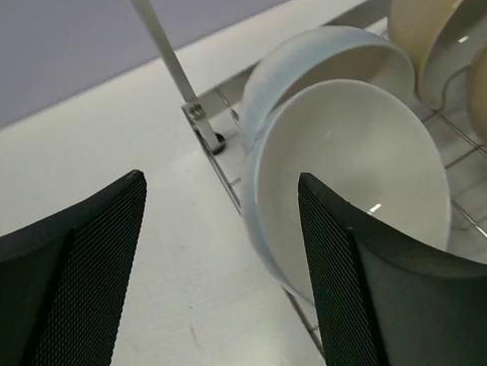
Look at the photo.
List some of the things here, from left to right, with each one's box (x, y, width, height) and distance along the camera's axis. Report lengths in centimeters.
- white bowl: [240, 26, 175, 125], 21.4 cm
- white bowl: [242, 79, 209, 224], 22.6 cm

